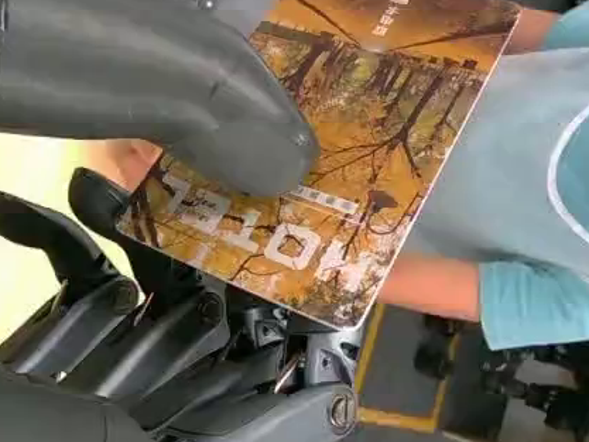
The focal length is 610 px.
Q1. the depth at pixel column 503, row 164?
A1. About 0.720 m.

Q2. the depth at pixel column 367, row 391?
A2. About 2.056 m.

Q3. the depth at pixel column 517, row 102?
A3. About 0.728 m.

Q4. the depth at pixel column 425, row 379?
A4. About 2.320 m.

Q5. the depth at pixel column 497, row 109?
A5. About 0.739 m.

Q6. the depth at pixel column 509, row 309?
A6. About 0.673 m.

